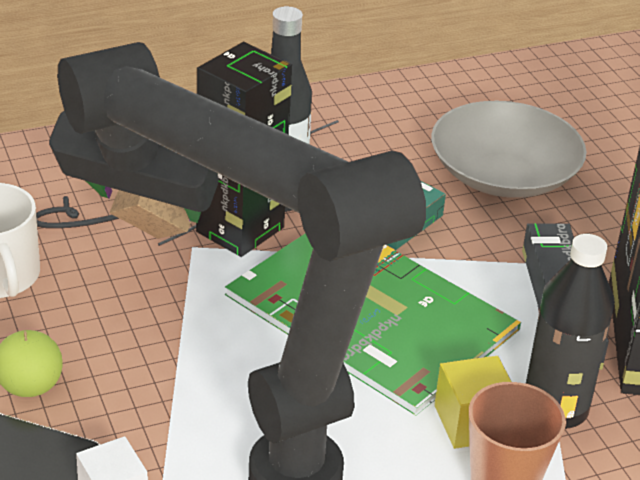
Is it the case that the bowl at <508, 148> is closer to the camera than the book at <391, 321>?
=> Nope.
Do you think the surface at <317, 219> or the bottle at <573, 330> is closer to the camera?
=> The surface at <317, 219>.
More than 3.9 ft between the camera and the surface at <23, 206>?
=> Yep.
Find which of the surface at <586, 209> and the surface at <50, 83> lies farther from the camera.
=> The surface at <50, 83>.
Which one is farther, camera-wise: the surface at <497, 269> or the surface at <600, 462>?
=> The surface at <497, 269>.
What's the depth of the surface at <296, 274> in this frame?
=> 5.0 ft.
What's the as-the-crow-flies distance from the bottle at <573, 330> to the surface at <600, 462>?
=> 0.4 ft.
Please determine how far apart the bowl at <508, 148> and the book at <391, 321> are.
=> 1.2 ft.
